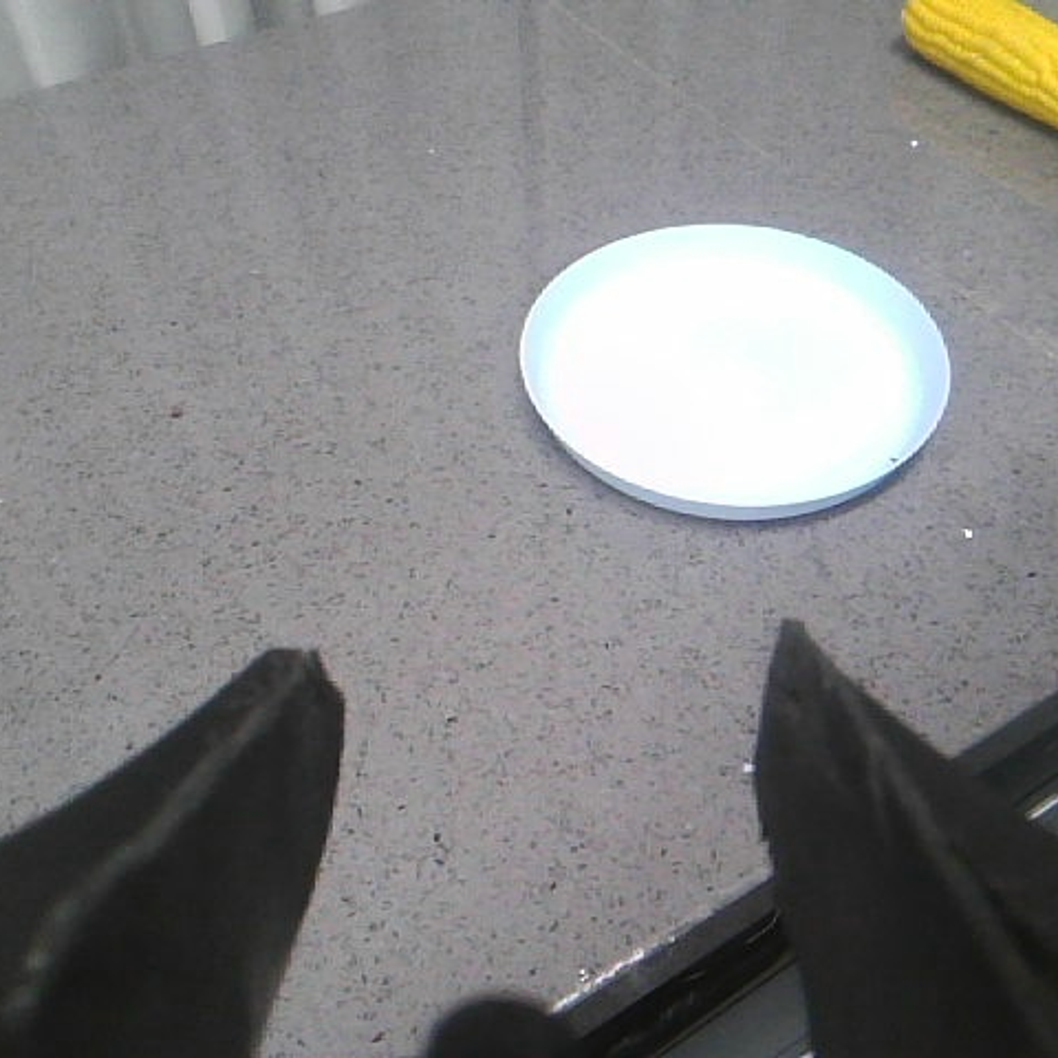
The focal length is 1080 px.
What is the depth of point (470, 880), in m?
0.331
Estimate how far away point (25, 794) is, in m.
0.355
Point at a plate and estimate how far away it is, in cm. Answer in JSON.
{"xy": [737, 373], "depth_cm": 47.7}
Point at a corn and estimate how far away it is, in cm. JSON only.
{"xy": [997, 45], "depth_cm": 62.3}
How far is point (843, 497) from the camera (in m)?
0.416
